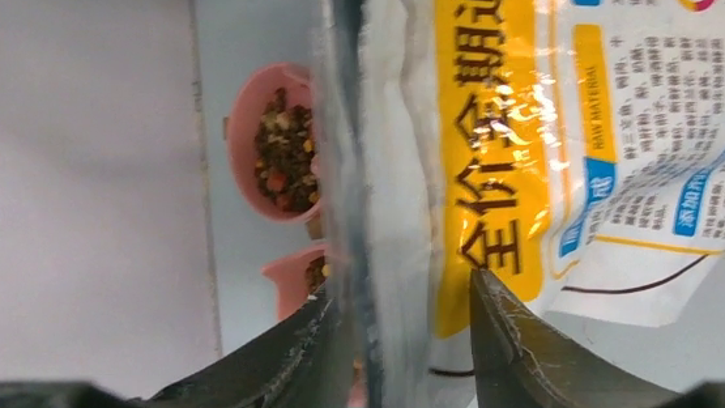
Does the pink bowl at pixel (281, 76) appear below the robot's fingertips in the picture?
Nope
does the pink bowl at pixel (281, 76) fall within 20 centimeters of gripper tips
Nope
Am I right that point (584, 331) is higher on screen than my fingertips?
Nope
